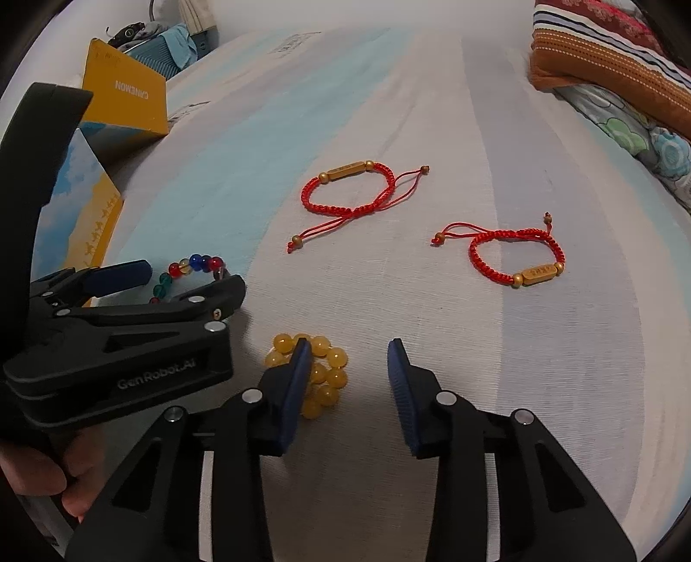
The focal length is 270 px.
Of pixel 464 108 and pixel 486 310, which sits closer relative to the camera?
pixel 486 310

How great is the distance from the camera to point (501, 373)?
0.115 metres

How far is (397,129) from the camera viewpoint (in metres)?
0.241

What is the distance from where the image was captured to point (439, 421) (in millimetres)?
70

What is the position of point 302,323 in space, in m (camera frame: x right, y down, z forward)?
(-0.026, 0.022, 0.135)

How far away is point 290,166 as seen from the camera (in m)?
0.207

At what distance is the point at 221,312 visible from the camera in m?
0.109

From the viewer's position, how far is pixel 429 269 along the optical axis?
0.147 metres

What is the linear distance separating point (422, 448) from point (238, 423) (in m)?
0.052

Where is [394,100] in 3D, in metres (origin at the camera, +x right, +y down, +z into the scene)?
(0.056, -0.241, 0.293)

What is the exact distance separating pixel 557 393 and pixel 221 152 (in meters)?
0.351

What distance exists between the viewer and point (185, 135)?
29.0cm

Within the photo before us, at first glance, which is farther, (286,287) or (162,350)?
(286,287)

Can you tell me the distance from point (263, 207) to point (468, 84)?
0.457 m

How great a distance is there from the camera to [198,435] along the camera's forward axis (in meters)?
0.061

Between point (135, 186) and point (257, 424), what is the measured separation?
1.086 feet

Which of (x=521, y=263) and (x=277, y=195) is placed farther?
(x=277, y=195)

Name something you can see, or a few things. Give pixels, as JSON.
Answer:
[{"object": "yellow bead bracelet", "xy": [322, 374]}]
